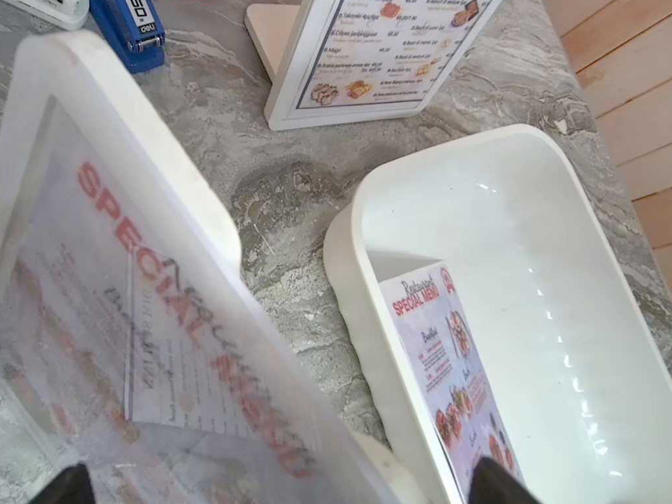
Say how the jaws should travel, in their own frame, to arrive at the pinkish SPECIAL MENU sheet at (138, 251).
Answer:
Left: 30 mm, up: 41 mm, forward: 21 mm
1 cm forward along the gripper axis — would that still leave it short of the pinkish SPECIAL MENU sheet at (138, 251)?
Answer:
Yes
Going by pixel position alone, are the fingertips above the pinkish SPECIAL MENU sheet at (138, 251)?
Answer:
No
